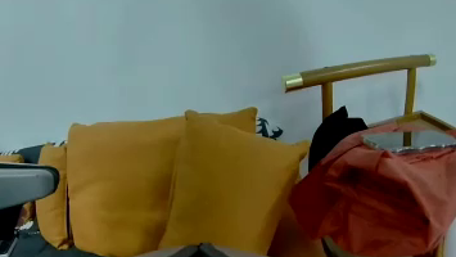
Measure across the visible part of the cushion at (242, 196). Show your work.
Real size ≈ 15.4 cm
Endpoints: (173, 180), (283, 206)
Size in pixels = sqrt((283 - 173)^2 + (206 - 180)^2) = 113 px
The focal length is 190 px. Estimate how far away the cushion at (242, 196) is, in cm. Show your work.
Depth = focal length * real size / size in pixels = 190 * 15.4 / 113 = 25.9 cm
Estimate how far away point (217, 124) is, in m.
0.281
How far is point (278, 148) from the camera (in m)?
0.251
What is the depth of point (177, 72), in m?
0.443
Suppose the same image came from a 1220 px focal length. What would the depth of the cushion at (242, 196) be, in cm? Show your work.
Depth = focal length * real size / size in pixels = 1220 * 15.4 / 113 = 166.3 cm
